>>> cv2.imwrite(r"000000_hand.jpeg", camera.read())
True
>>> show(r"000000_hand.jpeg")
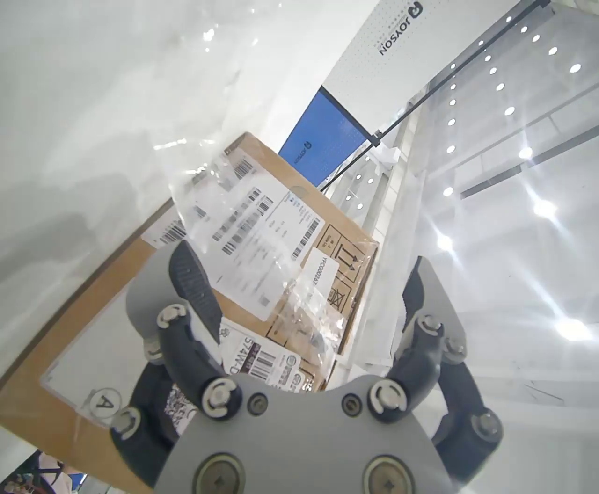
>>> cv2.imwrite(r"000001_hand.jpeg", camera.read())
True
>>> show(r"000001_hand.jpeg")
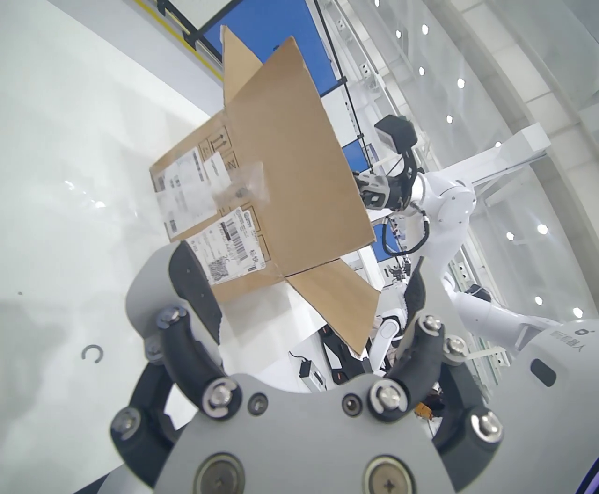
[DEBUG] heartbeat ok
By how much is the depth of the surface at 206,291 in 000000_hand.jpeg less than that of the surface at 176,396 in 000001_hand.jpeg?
15.4 centimeters

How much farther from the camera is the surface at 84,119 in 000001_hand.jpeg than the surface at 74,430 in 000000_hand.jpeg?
18.0 centimeters

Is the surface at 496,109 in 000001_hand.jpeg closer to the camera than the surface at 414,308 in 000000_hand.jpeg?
no

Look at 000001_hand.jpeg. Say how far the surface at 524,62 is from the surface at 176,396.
approx. 653.5 centimeters

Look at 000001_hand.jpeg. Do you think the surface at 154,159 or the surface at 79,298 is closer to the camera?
the surface at 79,298

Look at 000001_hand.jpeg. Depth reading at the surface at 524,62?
approx. 362.9 centimeters

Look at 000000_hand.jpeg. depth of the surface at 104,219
approx. 9.7 centimeters

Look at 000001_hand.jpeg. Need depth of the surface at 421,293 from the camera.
approx. 9.6 centimeters

